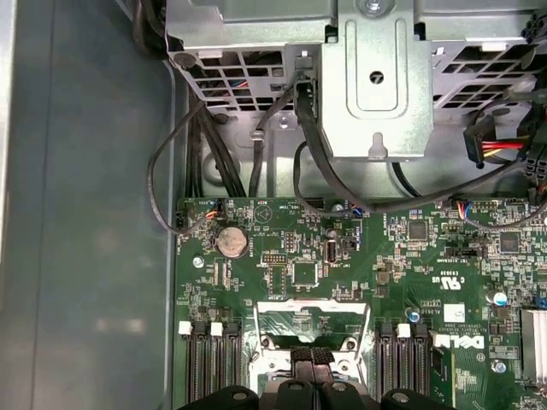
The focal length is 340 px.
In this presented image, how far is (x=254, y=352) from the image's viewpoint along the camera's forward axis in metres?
0.222

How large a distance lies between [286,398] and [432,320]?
0.519ft

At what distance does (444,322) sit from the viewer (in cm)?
21.7

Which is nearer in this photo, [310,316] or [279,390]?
[279,390]

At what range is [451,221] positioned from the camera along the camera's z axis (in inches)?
8.70

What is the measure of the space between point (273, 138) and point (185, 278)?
117 millimetres

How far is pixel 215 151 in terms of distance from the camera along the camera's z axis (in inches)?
9.55

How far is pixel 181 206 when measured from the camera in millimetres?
235

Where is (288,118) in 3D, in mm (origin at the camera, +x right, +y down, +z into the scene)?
(11, -66, 245)

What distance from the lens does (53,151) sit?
12.0cm

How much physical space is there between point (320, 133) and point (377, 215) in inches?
3.61

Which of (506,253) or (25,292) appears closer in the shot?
(25,292)

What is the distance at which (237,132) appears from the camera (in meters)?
0.254

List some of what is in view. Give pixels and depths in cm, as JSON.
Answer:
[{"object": "cpu cover", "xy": [312, 306], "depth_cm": 22.4}, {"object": "grey metal drive cage", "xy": [376, 77], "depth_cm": 15.0}]

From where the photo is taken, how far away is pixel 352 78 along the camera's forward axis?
14.8 centimetres

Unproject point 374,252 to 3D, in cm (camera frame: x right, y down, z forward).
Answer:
(6.7, 2.8, 22.3)

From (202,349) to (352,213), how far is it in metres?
0.134

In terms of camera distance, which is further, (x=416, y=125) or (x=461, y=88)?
(x=461, y=88)
